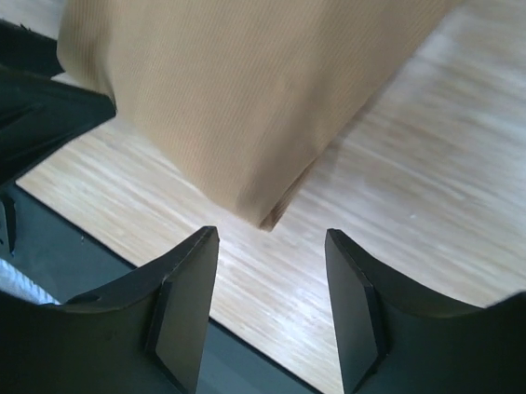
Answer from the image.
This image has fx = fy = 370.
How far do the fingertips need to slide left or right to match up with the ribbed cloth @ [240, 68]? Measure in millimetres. Roughly 14 millimetres left for the ribbed cloth @ [240, 68].
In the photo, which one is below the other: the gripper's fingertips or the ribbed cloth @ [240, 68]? In the photo, the gripper's fingertips are below the ribbed cloth @ [240, 68].
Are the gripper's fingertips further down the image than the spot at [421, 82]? Yes.
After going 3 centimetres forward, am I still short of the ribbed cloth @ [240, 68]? yes
